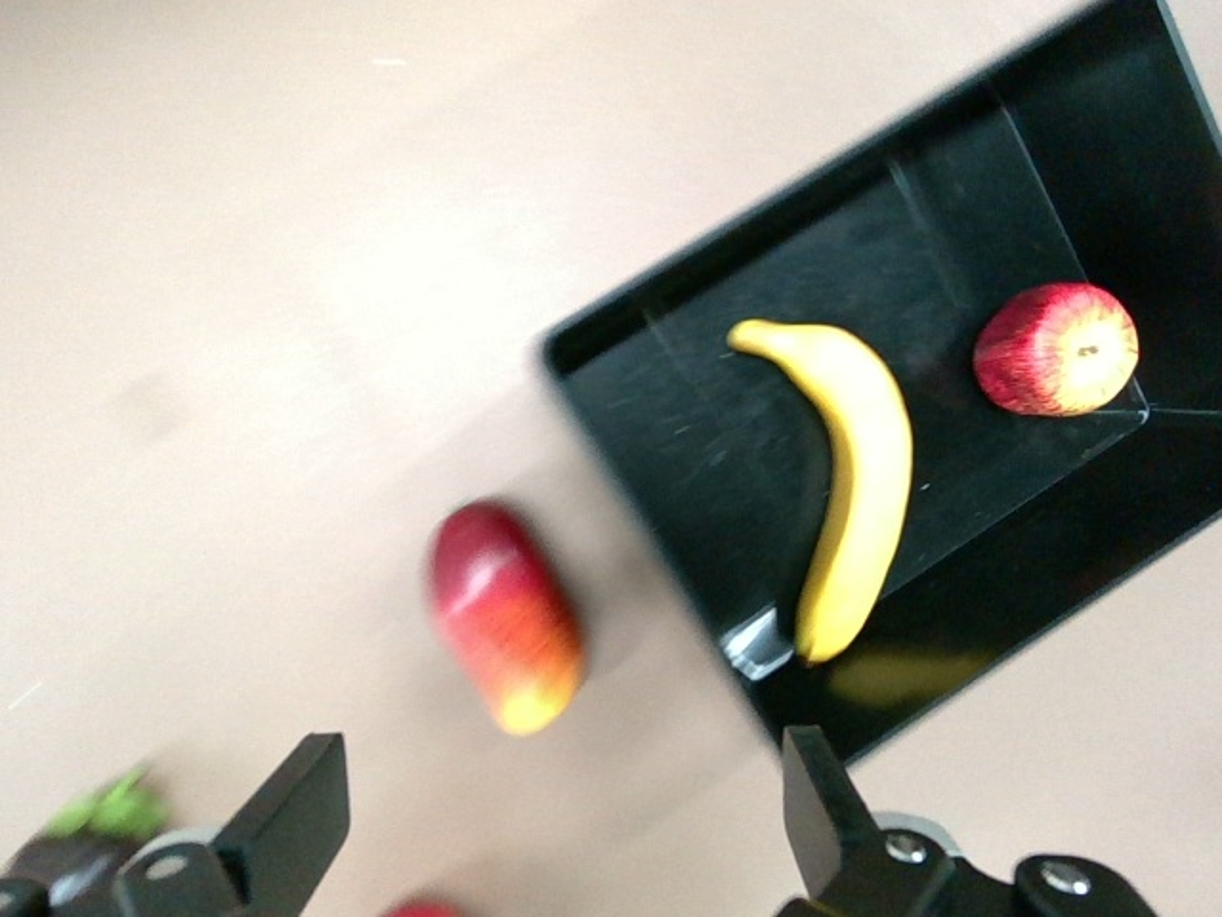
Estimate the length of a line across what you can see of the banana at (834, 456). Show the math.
Physical size: about 16.1 cm
Edges: (806, 325), (869, 613)
Apparent size = sqrt((869 - 806)^2 + (613 - 325)^2) = 295 px
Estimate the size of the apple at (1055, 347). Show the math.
Physical size: about 6.8 cm
Edges: (1055, 283), (1055, 415)
Apparent size = 415 - 283 = 132 px
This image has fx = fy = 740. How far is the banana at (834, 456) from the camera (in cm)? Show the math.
Distance = focal length * physical size / apparent size = 740 * 16.1 / 295 = 40.4 cm
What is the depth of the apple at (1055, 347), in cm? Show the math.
Distance = focal length * physical size / apparent size = 740 * 6.8 / 132 = 38.1 cm
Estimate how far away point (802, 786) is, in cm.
13.3
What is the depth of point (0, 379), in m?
0.363
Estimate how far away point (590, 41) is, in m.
0.385
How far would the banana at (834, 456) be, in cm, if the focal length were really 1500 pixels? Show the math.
Distance = focal length * physical size / apparent size = 1500 * 16.1 / 295 = 81.9 cm
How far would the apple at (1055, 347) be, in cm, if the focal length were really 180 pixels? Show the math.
Distance = focal length * physical size / apparent size = 180 * 6.8 / 132 = 9.3 cm
